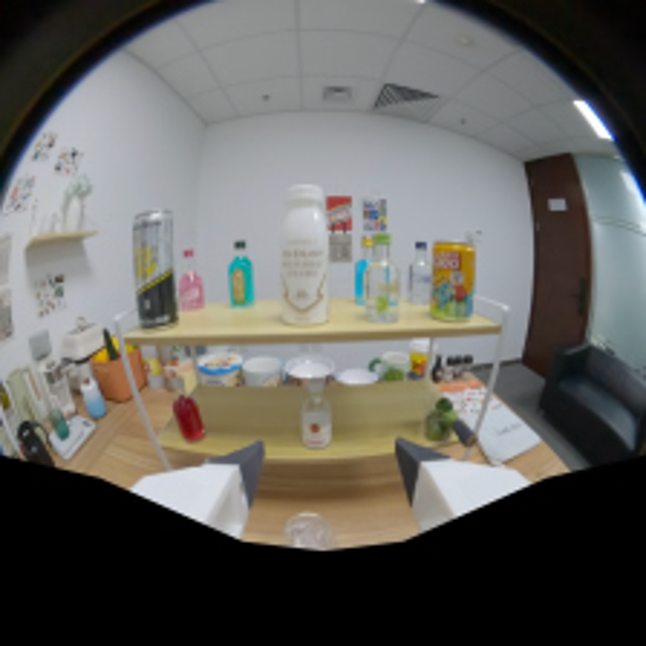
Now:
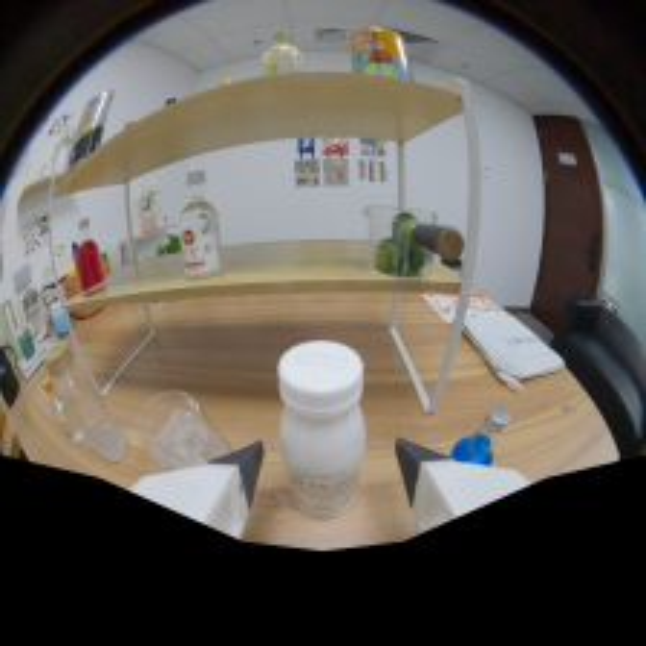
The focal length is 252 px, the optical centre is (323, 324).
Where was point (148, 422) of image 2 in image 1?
[288, 532]
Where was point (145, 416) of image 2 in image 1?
[286, 530]
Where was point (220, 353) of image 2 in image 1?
[290, 462]
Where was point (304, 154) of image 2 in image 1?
hidden
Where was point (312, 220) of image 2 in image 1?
hidden
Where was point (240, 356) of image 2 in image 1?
[308, 465]
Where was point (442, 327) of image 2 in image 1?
hidden
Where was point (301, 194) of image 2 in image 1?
hidden
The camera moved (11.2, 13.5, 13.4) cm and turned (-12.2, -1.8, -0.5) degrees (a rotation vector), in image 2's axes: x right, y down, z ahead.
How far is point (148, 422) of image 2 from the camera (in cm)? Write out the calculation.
Match in image 1: (288, 532)
Lens distortion: too large to triangulate
Estimated depth ~ 16.7 cm
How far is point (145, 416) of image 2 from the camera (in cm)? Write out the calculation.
Match in image 1: (286, 530)
Lens distortion: too large to triangulate
Estimated depth ~ 16.6 cm
